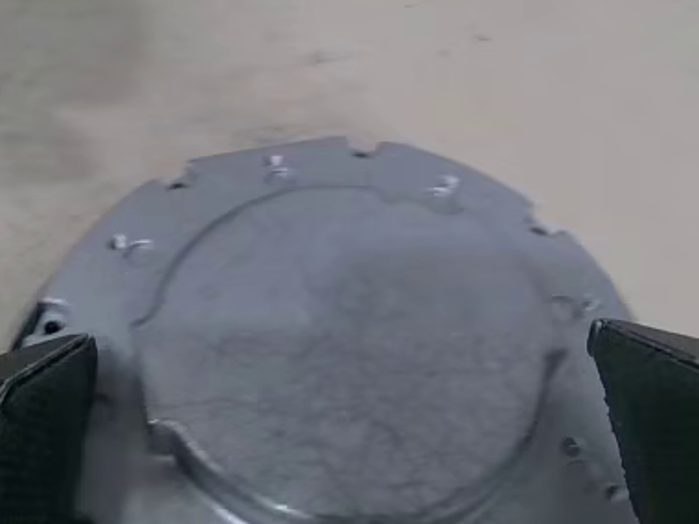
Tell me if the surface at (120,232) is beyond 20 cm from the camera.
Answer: no
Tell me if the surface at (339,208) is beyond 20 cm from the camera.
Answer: no
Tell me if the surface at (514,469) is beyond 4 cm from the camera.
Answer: yes
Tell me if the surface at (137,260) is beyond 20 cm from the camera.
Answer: no
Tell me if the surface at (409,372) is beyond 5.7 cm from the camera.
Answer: yes
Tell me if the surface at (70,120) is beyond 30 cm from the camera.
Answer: no
